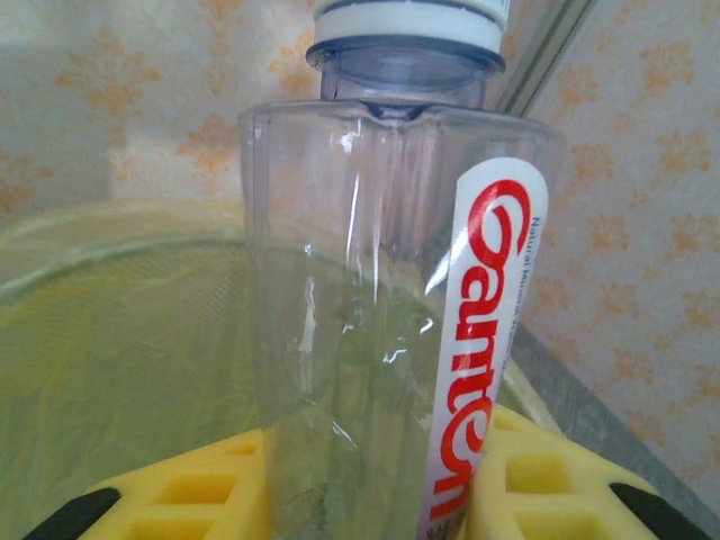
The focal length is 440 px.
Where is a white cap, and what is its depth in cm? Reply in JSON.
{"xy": [476, 23], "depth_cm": 6.3}
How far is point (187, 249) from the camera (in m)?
0.203
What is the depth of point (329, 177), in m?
0.068
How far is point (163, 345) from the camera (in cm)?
23.6
